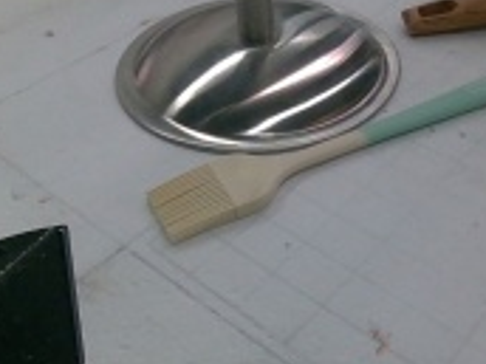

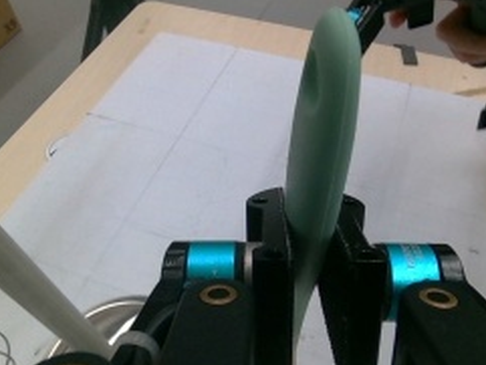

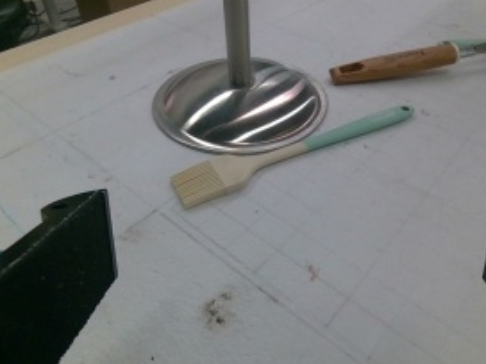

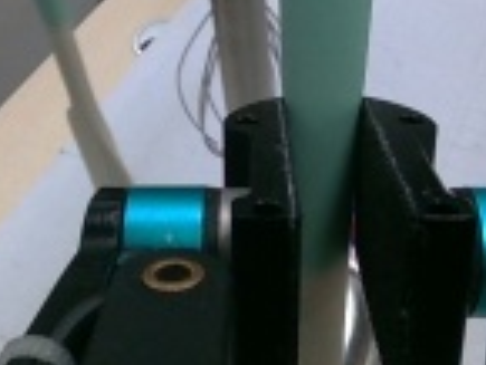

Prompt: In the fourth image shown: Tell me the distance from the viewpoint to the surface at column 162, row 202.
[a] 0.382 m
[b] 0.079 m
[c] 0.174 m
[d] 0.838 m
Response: b

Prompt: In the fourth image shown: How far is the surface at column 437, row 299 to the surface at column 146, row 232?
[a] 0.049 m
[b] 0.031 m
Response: b

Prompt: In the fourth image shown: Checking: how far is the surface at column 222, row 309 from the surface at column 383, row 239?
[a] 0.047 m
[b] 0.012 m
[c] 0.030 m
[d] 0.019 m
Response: c

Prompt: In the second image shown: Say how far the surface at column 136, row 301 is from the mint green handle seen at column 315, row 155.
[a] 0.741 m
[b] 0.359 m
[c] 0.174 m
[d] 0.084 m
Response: b

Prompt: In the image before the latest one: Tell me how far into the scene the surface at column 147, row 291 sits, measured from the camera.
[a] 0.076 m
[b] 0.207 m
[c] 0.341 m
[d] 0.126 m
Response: b

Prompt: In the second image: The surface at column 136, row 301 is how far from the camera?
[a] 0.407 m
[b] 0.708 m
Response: a

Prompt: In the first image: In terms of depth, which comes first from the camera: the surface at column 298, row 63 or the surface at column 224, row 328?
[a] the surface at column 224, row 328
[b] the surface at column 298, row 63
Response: a

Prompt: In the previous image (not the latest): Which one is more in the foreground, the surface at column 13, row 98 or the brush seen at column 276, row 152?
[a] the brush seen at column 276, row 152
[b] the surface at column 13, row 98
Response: a

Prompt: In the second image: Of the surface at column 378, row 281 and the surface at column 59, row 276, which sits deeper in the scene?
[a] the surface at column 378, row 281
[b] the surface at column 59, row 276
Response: b

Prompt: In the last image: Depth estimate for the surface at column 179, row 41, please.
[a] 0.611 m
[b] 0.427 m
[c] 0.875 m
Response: a

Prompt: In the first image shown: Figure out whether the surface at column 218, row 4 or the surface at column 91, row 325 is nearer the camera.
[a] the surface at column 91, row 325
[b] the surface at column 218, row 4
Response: a

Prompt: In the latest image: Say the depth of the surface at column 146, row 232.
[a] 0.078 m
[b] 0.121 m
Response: a

